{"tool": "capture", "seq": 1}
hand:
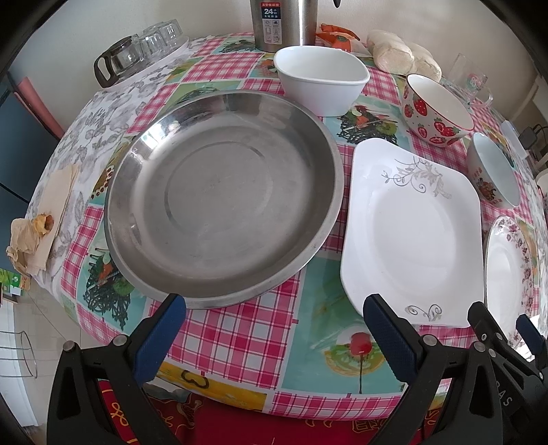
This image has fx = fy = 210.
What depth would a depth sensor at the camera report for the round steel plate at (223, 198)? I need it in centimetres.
19.4 centimeters
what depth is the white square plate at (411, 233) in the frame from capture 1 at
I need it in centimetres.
16.8 centimeters
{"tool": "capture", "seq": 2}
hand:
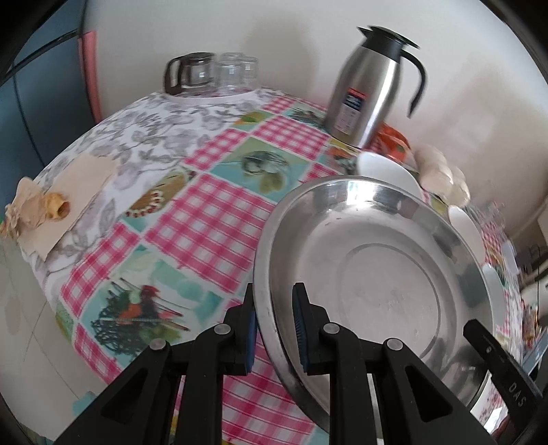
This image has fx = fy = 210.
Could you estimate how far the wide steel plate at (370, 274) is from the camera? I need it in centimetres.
15.1 centimeters
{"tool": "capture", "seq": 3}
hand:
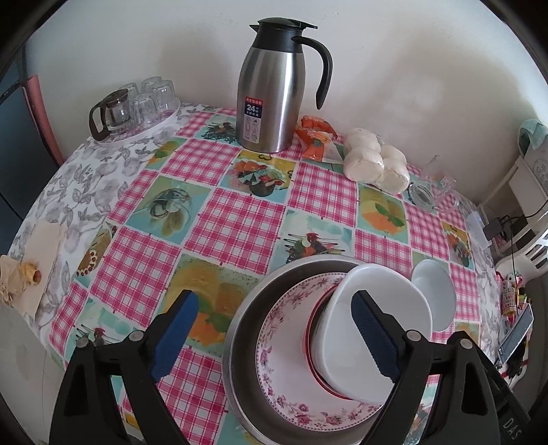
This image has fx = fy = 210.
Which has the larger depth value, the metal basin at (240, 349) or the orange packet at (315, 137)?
the orange packet
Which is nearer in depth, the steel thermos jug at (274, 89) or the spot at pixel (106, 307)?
the spot at pixel (106, 307)
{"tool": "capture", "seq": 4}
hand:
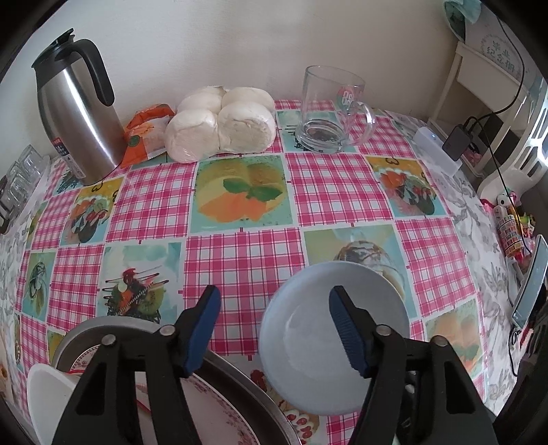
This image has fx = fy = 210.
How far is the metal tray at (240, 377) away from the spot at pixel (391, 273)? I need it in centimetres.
18.2 centimeters
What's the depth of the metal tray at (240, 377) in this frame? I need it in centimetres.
10.8 centimeters
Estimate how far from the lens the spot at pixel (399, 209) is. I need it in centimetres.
23.9 centimeters
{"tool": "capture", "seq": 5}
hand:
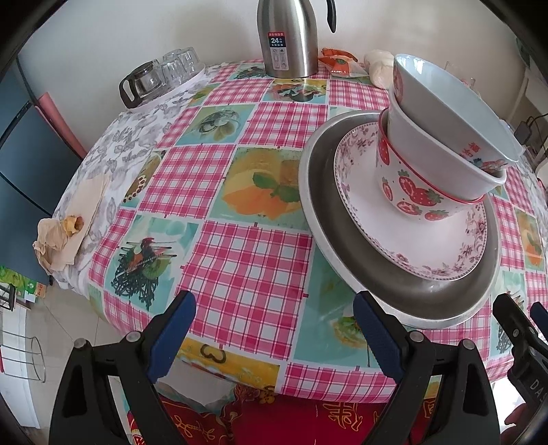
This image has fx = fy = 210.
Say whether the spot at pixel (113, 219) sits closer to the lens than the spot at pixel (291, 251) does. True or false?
false
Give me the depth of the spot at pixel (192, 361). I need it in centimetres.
17.0 centimeters
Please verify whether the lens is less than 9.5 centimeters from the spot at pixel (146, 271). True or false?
false
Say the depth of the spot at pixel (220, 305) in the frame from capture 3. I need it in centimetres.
24.8 centimeters
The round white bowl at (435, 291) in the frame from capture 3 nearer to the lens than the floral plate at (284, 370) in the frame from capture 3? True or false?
false
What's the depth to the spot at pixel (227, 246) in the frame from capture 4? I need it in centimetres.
21.2 centimeters
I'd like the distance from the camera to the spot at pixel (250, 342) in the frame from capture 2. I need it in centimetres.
7.3 centimeters
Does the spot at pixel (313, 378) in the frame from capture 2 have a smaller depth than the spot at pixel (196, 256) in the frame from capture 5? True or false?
true
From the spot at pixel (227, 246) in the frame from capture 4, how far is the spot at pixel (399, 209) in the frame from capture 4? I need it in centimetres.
21.9 centimeters
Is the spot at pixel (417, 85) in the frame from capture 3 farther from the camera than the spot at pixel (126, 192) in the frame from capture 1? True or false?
true
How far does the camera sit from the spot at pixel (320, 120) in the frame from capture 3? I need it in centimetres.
43.1 centimeters
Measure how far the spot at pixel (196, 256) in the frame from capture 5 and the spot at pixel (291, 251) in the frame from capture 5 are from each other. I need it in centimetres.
10.1 centimeters
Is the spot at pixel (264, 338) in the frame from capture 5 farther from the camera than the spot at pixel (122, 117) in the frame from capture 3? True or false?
false
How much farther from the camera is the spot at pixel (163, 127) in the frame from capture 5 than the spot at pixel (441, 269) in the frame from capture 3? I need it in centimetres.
8.6 centimeters
